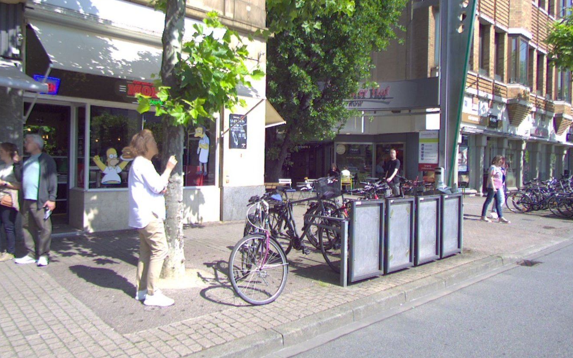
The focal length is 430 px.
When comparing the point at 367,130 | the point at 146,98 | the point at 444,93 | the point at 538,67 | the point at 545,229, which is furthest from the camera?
the point at 538,67

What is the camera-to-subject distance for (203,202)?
9128 mm

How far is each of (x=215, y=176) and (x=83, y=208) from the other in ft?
10.00

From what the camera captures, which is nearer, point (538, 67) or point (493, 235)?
point (493, 235)

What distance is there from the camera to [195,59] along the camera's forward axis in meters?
4.48

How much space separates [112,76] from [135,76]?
1.31ft

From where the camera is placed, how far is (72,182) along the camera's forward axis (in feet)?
25.7

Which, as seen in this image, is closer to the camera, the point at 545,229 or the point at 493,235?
the point at 493,235

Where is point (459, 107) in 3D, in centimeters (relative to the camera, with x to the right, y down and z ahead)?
(622, -251, 1614)

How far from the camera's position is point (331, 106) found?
13.5 metres

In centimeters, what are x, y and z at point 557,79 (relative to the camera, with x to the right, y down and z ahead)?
(1565, -563, 2641)

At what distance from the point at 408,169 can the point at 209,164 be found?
11.4 m

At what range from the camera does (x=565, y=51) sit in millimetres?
17450

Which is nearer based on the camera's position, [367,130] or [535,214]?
[535,214]

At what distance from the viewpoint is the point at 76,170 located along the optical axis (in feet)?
25.7

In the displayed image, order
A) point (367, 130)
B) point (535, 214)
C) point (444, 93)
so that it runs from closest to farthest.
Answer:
point (535, 214), point (444, 93), point (367, 130)

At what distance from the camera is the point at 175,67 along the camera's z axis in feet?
16.9

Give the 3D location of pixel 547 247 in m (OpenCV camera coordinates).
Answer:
(4.99, 1.26, 8.85)

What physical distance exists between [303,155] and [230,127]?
26.1 meters

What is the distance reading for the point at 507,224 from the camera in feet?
36.2

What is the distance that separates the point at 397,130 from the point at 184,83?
15360 mm

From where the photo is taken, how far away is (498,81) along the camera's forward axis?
2003 cm

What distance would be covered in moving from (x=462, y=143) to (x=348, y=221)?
15.6m
